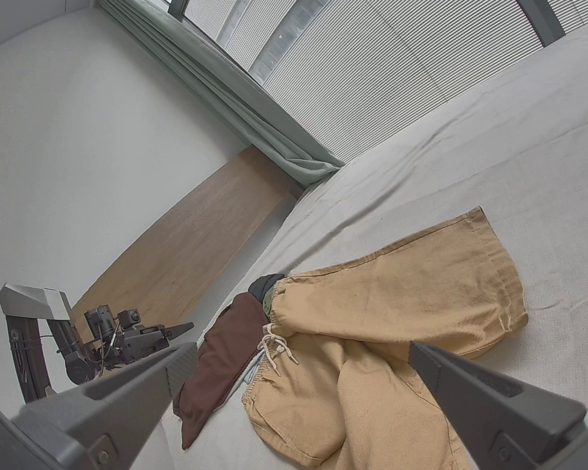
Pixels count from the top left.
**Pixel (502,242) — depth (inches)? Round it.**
9 inches.

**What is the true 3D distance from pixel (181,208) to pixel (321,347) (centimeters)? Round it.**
101 centimeters.

